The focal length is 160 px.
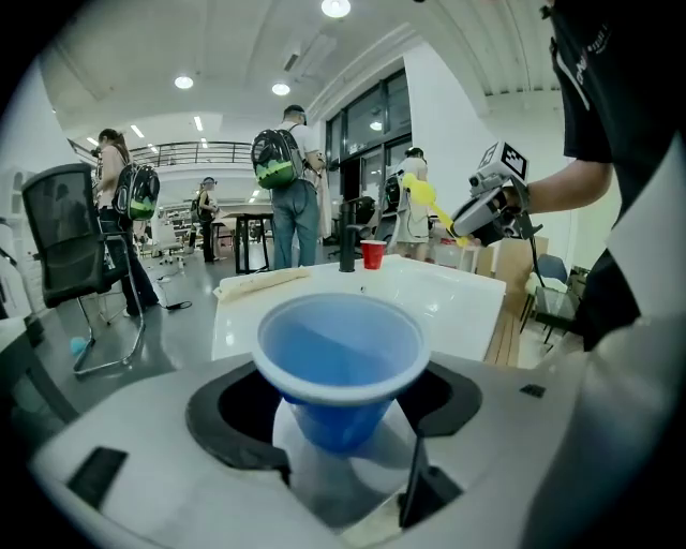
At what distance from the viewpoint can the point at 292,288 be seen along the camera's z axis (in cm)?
31.6

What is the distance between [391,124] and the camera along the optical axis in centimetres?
279.1

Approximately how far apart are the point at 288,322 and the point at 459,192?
2.812m

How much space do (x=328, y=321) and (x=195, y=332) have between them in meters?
1.251

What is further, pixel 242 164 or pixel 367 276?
pixel 242 164

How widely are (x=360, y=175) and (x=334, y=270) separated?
4.152 meters

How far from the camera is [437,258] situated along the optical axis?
1.694 metres

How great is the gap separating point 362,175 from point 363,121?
1545mm

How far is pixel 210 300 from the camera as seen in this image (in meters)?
1.229

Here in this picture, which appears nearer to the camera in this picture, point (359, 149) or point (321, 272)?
point (321, 272)

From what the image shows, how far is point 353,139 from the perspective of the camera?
3.789m

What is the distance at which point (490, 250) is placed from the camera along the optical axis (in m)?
1.738

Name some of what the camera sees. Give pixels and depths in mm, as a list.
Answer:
- blue cup [342, 366]: 111 mm

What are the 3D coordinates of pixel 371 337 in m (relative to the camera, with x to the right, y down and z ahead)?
(0.021, 0.046, 0.106)

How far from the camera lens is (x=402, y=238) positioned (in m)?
1.564

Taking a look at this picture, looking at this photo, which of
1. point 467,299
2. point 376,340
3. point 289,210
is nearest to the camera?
point 376,340

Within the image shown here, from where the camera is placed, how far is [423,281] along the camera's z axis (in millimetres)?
399

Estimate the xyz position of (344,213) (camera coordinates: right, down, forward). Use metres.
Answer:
(0.007, -0.138, 0.382)
